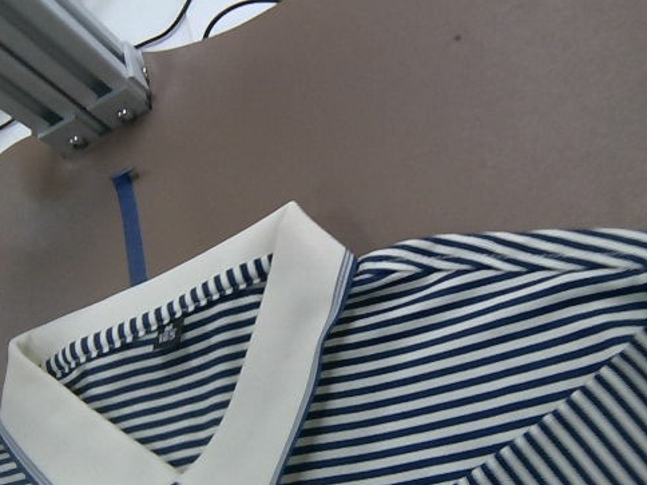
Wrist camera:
the surface at [27, 231] distance from viewpoint (millimetres)	354
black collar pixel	black collar not found
the surface at [108, 181] depth estimate (millimetres)	342
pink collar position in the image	no pink collar in view
collar pixel	[231, 384]
